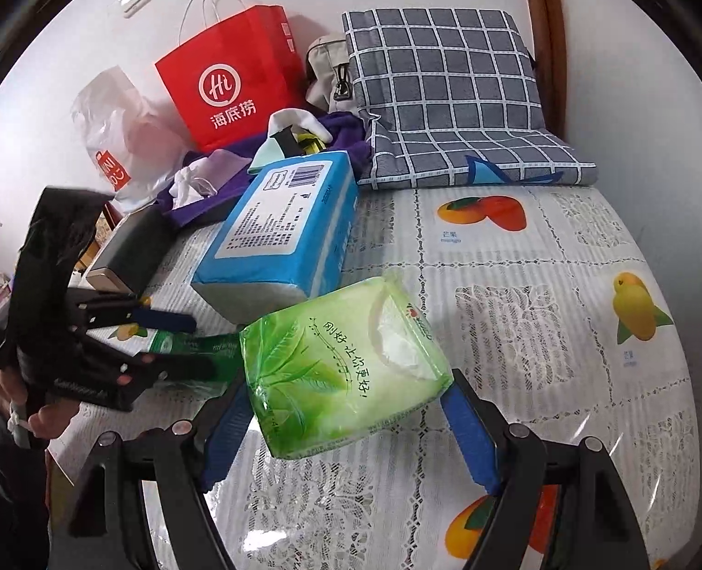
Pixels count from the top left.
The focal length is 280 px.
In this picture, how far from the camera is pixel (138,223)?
around 280 millimeters
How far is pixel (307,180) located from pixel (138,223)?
around 241 millimeters
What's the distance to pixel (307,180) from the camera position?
around 216 millimeters
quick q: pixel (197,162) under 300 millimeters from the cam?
no
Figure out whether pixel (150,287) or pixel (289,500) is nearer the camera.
pixel (289,500)
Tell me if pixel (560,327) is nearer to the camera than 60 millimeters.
no
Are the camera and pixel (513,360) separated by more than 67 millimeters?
yes
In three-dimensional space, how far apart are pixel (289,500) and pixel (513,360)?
around 155 millimeters
